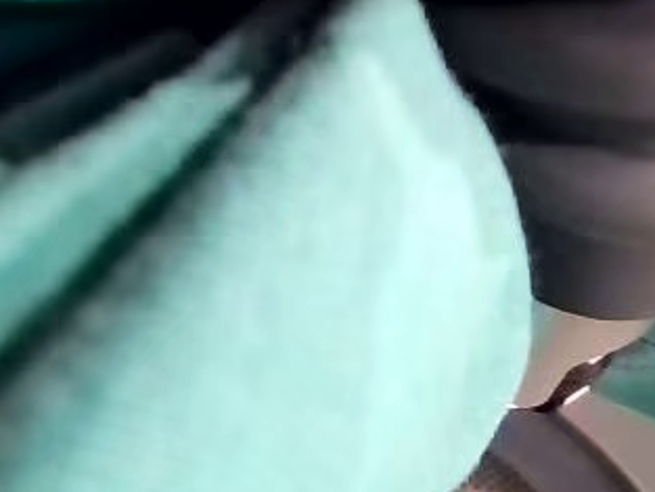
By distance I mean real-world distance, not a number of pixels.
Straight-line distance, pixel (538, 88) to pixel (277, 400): 5 centimetres.
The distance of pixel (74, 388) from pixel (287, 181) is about 3 centimetres.
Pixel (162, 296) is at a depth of 7 centimetres.
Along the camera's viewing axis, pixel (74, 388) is 6 centimetres out.
